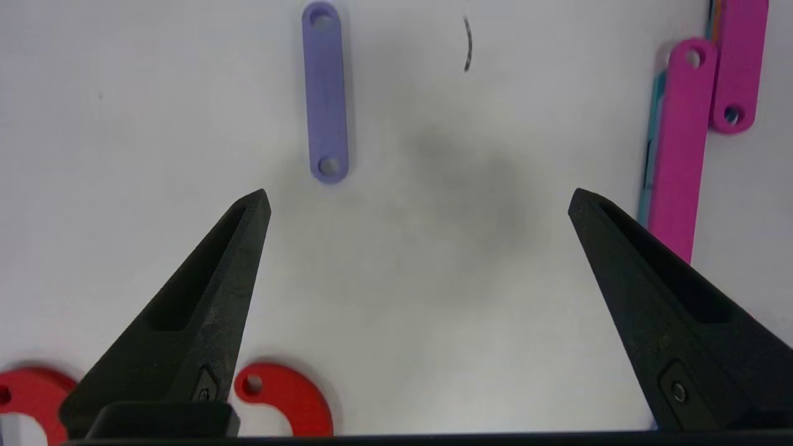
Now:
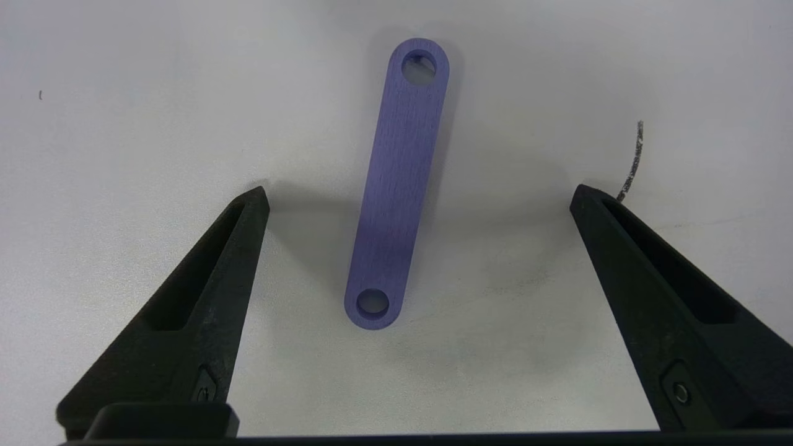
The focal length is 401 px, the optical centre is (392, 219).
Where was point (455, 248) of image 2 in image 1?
[373, 124]
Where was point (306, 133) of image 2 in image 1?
[264, 78]
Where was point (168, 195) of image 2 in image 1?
[186, 138]
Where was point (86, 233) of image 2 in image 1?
[138, 176]
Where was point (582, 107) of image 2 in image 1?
[427, 20]
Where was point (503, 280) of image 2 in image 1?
[410, 137]
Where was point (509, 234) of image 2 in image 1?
[405, 107]
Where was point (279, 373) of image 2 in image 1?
[280, 237]
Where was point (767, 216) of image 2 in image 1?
[562, 56]
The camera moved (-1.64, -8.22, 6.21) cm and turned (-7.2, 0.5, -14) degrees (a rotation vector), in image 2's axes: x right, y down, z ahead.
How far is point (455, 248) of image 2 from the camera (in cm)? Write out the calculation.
Same point in image 1: (373, 124)
Lens distortion: small
Without the rotation = (373, 124) rotated by (7.2, -0.5, 14) degrees = (399, 67)
Parallax in y = 67 - 248 = -181 px
Pixels from centre = 67 - 219 = -152 px
Depth = (focal length * move down - pixels from centre * move ahead) / parallax = (401 * (-8.22) - (-152) * 6.21) / (-181) = (-3296.22 - (-943.92)) / (-181) = -2352.3 / (-181) = 13.0 cm
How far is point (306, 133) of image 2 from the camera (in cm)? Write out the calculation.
Same point in image 1: (264, 78)
Lens distortion: small
Without the rotation = (264, 78) rotated by (7.2, -0.5, 14) degrees = (299, -11)
Parallax in y = -11 - 133 = -144 px
Pixels from centre = -11 - 219 = -230 px
Depth = (focal length * move down - pixels from centre * move ahead) / parallax = (401 * (-8.22) - (-230) * 6.21) / (-144) = (-3296.22 - (-1428.3)) / (-144) = -1867.92 / (-144) = 13.0 cm
